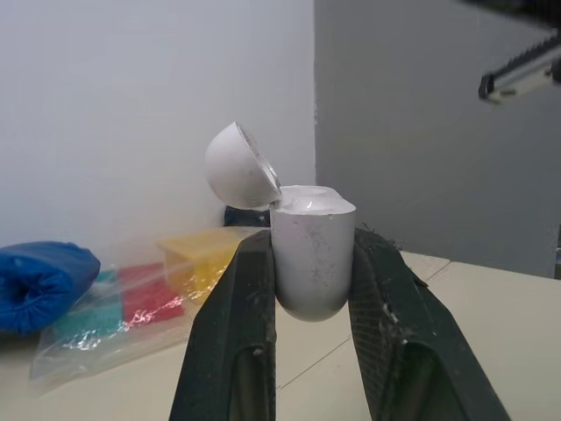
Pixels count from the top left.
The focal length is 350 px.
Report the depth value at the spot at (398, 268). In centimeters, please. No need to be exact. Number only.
7

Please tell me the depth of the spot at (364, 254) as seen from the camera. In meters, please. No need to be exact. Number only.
0.08

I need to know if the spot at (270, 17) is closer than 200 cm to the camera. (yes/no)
Yes

